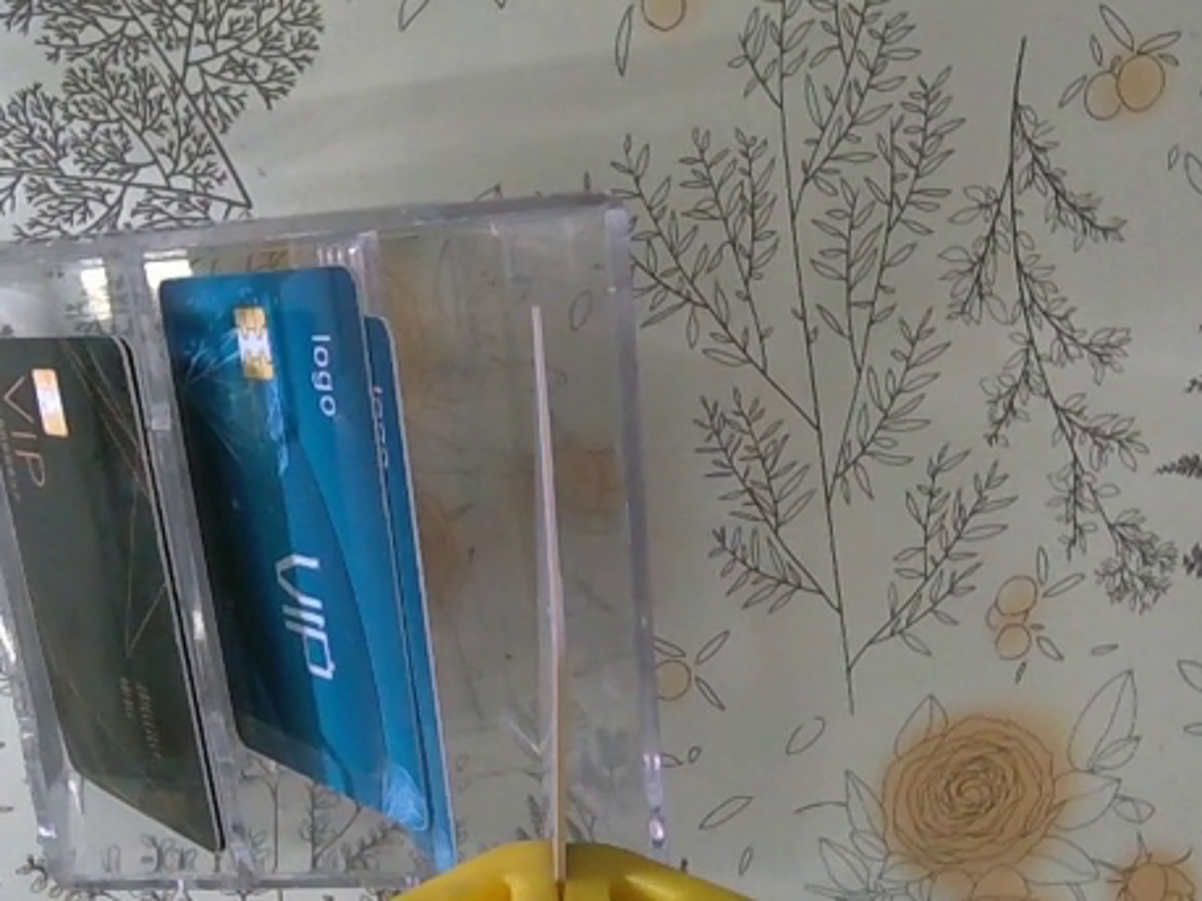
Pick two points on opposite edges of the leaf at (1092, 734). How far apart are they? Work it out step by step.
Actual size ≈ 2.1 cm
Endpoints: (1068, 759), (1135, 692)
Apparent size = √((1135 − 1068)² + (759 − 692)²) = 95 px
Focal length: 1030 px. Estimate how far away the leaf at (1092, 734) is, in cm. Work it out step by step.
Distance from the camera = focal length × actual size / apparent size = 1030 × 2.1 / 95 = 22.8 cm
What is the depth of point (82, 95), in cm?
18.1
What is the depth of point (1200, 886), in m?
0.243
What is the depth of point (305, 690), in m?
0.170
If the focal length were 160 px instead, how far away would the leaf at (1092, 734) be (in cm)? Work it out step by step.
Distance from the camera = focal length × actual size / apparent size = 160 × 2.1 / 95 = 3.5 cm
